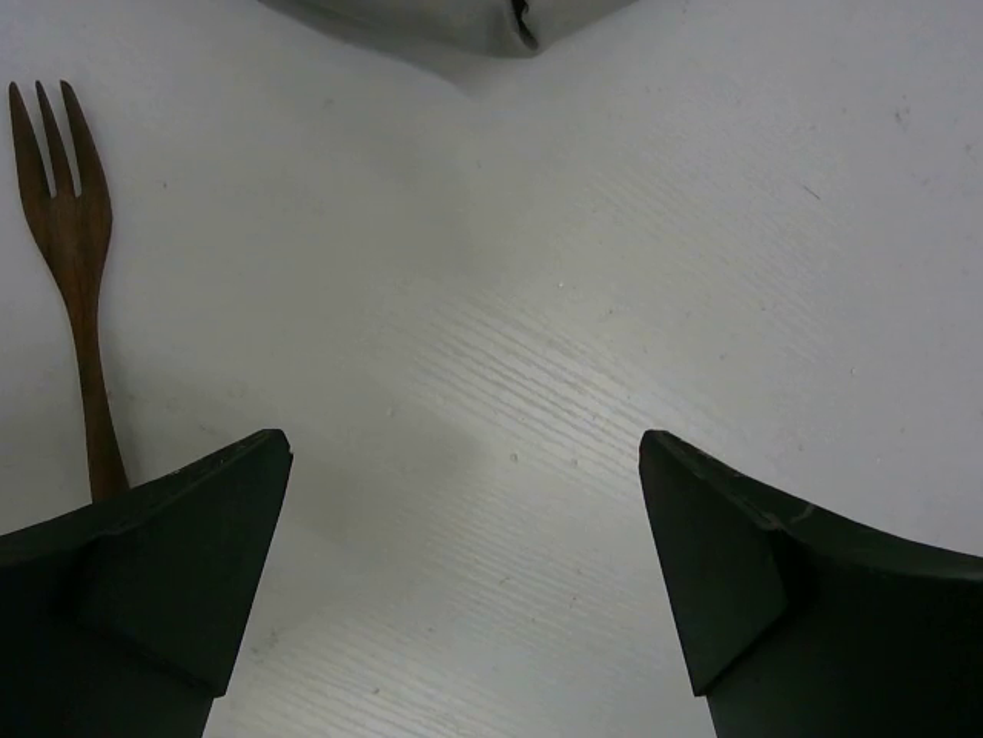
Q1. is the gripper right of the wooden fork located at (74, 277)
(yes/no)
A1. Yes.

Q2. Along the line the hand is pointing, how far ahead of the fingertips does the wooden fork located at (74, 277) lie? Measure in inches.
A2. 2.4

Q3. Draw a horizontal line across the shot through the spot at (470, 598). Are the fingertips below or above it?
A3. Above.

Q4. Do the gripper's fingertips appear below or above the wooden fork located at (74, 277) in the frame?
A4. Below.

